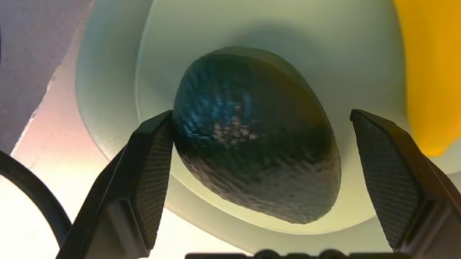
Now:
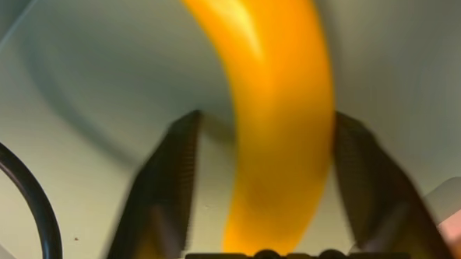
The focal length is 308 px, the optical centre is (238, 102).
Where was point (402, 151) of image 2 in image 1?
out of view
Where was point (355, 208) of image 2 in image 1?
on the gripper
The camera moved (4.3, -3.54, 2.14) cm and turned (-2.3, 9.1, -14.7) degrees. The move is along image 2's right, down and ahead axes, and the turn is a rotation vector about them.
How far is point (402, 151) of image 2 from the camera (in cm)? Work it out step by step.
In image 1: out of view, so can't triangulate
Estimated depth ~ 14.9 cm
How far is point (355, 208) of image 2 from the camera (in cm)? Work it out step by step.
In image 1: it moves with the camera, so can't triangulate
Estimated depth ~ 9.5 cm
